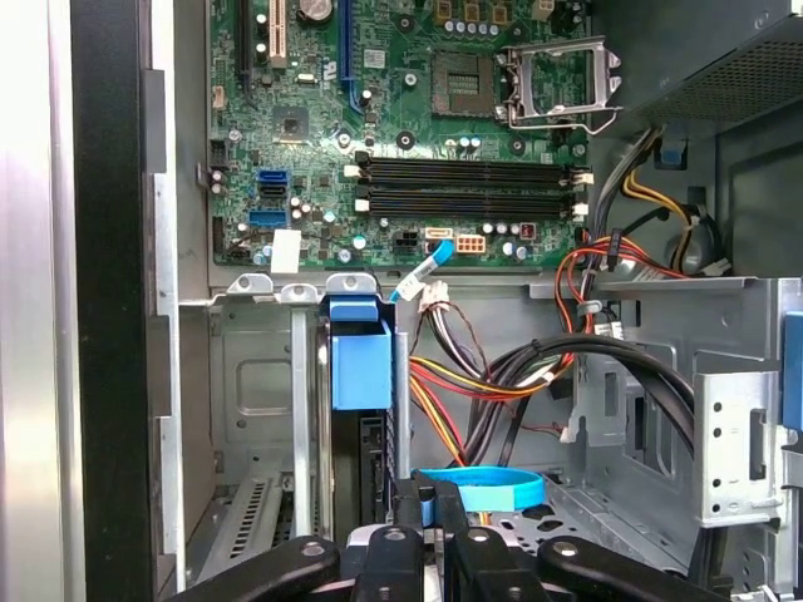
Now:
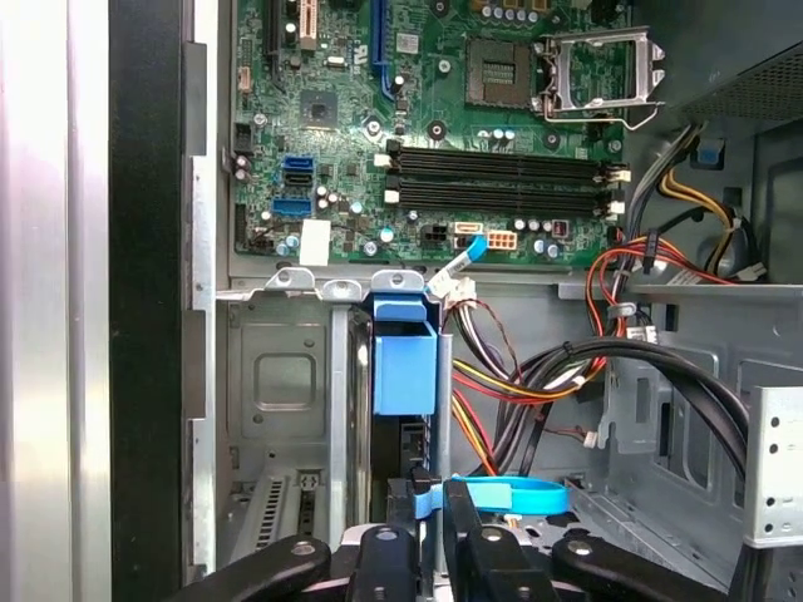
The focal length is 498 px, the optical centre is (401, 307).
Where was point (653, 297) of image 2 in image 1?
[619, 294]
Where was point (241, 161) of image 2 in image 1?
[217, 175]
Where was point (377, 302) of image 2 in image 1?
[332, 304]
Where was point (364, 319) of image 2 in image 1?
[323, 320]
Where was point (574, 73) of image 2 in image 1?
[536, 82]
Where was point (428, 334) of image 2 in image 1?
[383, 332]
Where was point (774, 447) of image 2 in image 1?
[718, 431]
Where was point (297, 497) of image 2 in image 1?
[278, 497]
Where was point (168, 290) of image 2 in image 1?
[132, 297]
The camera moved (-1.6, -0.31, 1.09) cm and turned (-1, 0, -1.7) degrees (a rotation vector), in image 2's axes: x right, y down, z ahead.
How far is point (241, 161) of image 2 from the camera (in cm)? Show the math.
In image 1: (217, 175)
Lens distortion: small
With the camera's turn undone = (217, 175) rotated by (1, 0, 1.7) degrees = (220, 160)
Parallax in x = 220 - 241 = -21 px
Pixels from centre = 220 - 401 = -181 px
Depth = (focal length * move right - pixels from centre * move ahead) / parallax = (498 * (-1.6) - (-181) * 1.09) / (-21) = (-796.8 - (-197.29)) / (-21) = -599.51 / (-21) = 28.5 cm
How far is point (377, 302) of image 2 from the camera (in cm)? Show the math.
In image 1: (332, 304)
Lens distortion: small
With the camera's turn undone = (332, 304) rotated by (1, 0, 1.7) degrees = (332, 293)
Parallax in x = 332 - 377 = -45 px
Pixels from centre = 332 - 401 = -69 px
Depth = (focal length * move right - pixels from centre * move ahead) / parallax = (498 * (-1.6) - (-69) * 1.09) / (-45) = (-796.8 - (-75.21)) / (-45) = -721.59 / (-45) = 16.0 cm
